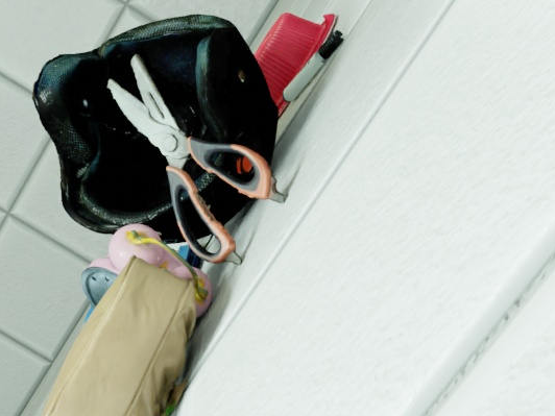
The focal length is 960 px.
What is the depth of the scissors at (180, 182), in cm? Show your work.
Edges: (134, 55), (241, 262)
True size across the line of sight: about 21.5 cm
Apparent size = sqrt((241 - 134)^2 + (262 - 55)^2) = 233 px
Distance from the camera = focal length * true size / apparent size = 960 * 21.5 / 233 = 88.6 cm
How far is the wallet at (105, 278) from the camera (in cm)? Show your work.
Edges: (83, 293), (188, 249)
True size across the line of sight: about 13.4 cm
Apparent size = sqrt((188 - 83)^2 + (293 - 249)^2) = 114 px
Distance from the camera = focal length * true size / apparent size = 960 * 13.4 / 114 = 112.8 cm
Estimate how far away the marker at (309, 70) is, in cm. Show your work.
Edges: (341, 31), (285, 101)
True size across the line of sight: about 10.5 cm
Apparent size = sqrt((341 - 285)^2 + (101 - 31)^2) = 90 px
Distance from the camera = focal length * true size / apparent size = 960 * 10.5 / 90 = 112.0 cm
